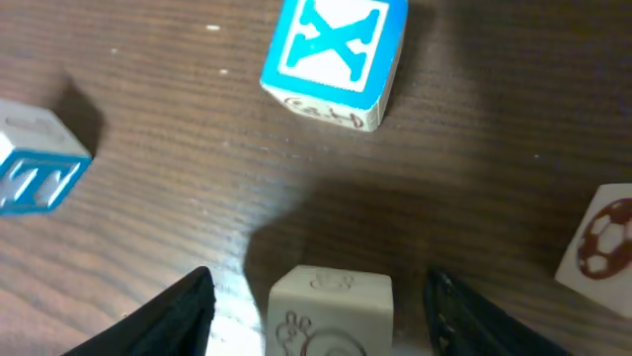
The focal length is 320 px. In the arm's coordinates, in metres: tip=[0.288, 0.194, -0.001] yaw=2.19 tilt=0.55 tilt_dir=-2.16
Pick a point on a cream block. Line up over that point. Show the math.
Cream block: pixel (331, 309)
Where the gripper would land: (312, 294)
Error right in the image ≈ 0.008 m
Error up in the image ≈ 0.001 m
Image right, in the arm's axes = (cos(yaw), sin(yaw)) = (cos(2.19), sin(2.19)) = (-0.580, 0.814)
Image up, in the arm's axes = (-sin(yaw), cos(yaw)) = (-0.814, -0.580)
Move = error right * image right + error up * image up = 0.008 * (-0.580, 0.814) + 0.001 * (-0.814, -0.580) = (-0.005, 0.006) m
Target = tip + move = (0.288, 0.194) + (-0.005, 0.006) = (0.283, 0.200) m
Distance to move = sqrt((-0.005)^2 + 0.006^2) = 0.008 m
Lined up before moving (within 0.02 m)? 0.008 < 0.02, so yes
